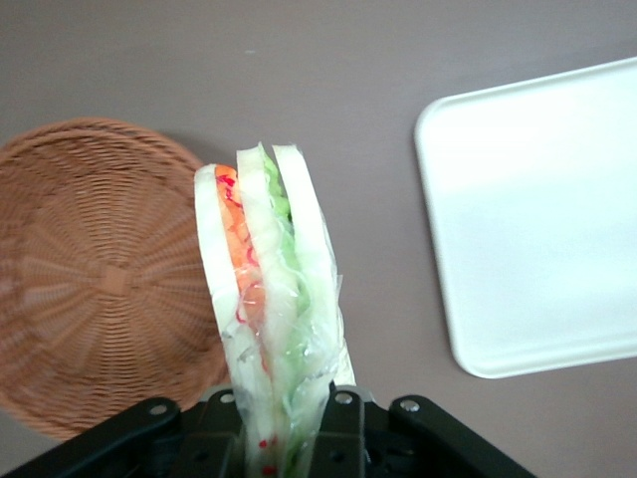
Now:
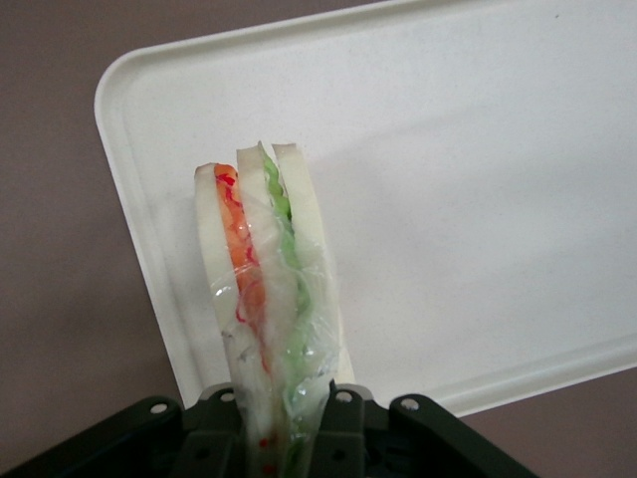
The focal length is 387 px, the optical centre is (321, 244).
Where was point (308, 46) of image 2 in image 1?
[547, 91]
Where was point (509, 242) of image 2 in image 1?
out of view
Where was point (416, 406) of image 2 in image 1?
on the gripper
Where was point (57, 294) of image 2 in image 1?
[373, 244]
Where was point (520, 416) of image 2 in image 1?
out of view
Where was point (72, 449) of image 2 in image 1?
on the gripper
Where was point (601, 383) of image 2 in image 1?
out of view
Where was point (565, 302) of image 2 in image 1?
out of view
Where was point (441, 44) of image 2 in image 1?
out of view
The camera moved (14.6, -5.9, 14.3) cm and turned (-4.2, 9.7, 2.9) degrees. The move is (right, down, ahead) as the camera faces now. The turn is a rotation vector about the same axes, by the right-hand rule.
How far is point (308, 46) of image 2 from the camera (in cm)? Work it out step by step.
Match in image 1: (547, 91)
Lens distortion: small
Without the rotation = (547, 91) rotated by (4.2, -9.7, -2.9) degrees = (464, 61)
Disparity in x = 464 - 308 = 156 px
Pixels from centre = 464 - 321 = 143 px
Depth = (focal length * move right - pixels from centre * move ahead) / disparity = (387 * 14.6 - 143 * 14.3) / 156 = (5650.2 - 2044.9) / 156 = 3605.3 / 156 = 23.1 cm
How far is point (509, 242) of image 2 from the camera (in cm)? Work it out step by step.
Match in image 1: out of view, so can't triangulate
Depth: about 25.9 cm
